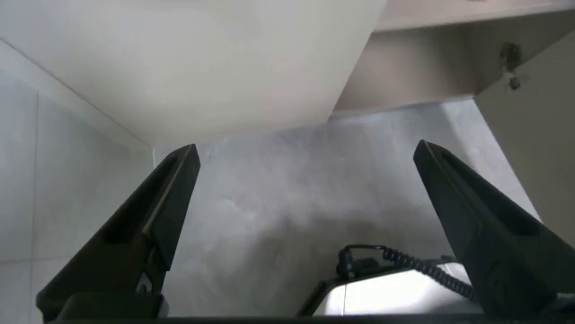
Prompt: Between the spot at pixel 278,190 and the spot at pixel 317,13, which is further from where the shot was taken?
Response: Given the spot at pixel 317,13 and the spot at pixel 278,190, the farther one from the lens is the spot at pixel 278,190.

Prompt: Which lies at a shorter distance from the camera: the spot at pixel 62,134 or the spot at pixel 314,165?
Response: Between the spot at pixel 62,134 and the spot at pixel 314,165, the one that comes first in depth is the spot at pixel 62,134.

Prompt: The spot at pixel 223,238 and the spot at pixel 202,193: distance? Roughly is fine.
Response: The real-world distance between the spot at pixel 223,238 and the spot at pixel 202,193 is approximately 126 mm.

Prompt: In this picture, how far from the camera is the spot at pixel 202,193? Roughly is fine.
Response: The estimated depth of the spot at pixel 202,193 from the camera is 739 mm.

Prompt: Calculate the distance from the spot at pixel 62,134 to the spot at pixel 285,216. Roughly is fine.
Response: distance from the spot at pixel 62,134 to the spot at pixel 285,216 is roughly 489 mm

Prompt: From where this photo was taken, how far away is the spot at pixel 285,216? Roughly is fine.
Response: The depth of the spot at pixel 285,216 is 743 mm.

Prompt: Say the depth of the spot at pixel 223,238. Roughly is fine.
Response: The camera is separated from the spot at pixel 223,238 by 718 mm.

